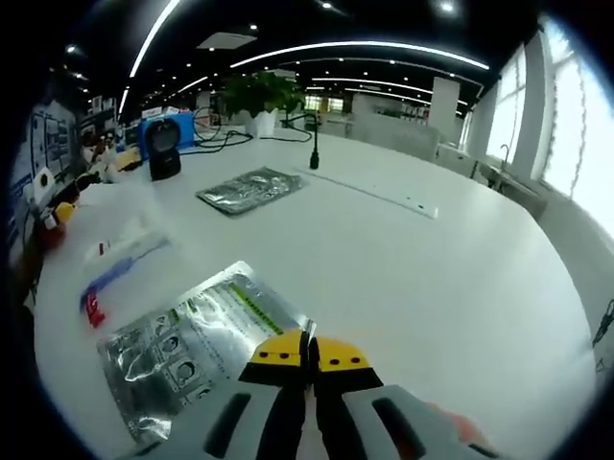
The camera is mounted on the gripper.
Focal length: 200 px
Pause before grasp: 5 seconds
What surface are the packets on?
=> They are lying on a smooth white tabletop.
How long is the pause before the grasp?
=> The pause before the grasp is 5 seconds.
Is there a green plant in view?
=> Yes, a leafy green plant.
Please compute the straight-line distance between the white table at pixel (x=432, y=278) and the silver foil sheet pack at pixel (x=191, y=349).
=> Just about 21 cm.
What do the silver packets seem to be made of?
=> Shiny foil.
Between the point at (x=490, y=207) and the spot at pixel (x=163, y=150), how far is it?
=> Approximately 79 cm.
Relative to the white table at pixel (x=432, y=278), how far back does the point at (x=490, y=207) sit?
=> That's about 21 cm.
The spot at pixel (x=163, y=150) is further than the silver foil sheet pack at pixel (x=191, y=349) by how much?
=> 21 cm more distance.
